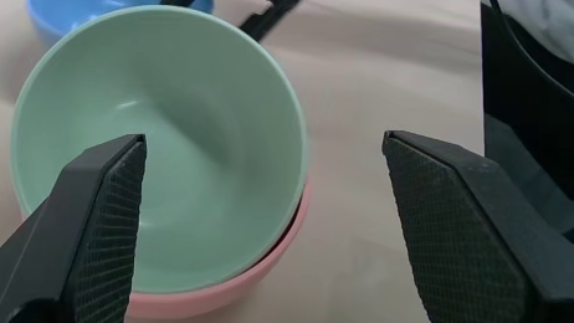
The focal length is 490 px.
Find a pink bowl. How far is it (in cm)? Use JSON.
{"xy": [173, 306], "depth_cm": 18.8}
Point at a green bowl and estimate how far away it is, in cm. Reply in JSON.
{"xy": [169, 73], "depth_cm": 25.3}
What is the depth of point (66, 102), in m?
0.237
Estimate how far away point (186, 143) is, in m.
0.260
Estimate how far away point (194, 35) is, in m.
0.239
